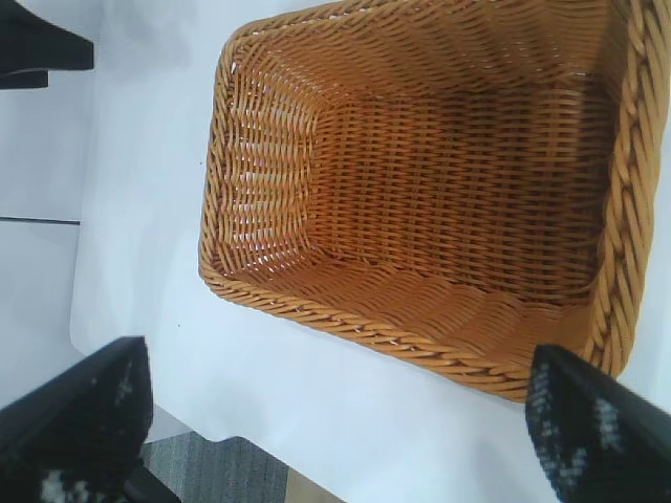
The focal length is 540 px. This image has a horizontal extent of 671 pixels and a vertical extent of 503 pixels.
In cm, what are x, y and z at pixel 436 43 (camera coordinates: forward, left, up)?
(29.4, -5.6, 10.7)

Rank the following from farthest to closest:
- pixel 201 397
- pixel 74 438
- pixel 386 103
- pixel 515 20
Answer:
pixel 201 397
pixel 386 103
pixel 515 20
pixel 74 438

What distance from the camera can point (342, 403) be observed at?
42.6cm

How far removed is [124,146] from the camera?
669 millimetres

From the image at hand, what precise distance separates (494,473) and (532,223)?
0.526ft

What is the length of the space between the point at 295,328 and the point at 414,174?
0.184 meters

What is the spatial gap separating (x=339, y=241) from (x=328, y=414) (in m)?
0.145

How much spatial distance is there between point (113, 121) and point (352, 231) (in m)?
0.440

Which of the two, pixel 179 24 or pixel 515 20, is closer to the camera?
pixel 515 20

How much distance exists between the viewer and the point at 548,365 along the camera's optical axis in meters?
0.111

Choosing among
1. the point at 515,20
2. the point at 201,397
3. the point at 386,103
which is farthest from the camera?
the point at 201,397

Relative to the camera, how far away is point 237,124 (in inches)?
15.07

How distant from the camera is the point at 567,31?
24.8 cm

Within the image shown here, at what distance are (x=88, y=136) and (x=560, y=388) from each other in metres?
0.752

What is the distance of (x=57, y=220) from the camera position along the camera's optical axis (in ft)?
2.383

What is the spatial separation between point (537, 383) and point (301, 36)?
27.8 centimetres

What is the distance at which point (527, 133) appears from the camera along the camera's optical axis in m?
0.304

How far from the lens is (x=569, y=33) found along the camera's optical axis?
248 mm

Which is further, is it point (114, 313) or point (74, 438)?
point (114, 313)

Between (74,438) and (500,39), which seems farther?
(500,39)

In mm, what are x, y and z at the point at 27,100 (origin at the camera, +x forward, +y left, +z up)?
(668, 375, 172)

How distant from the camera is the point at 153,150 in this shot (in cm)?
62.3

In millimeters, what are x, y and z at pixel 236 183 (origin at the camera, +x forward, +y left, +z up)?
(390, 71, 41)
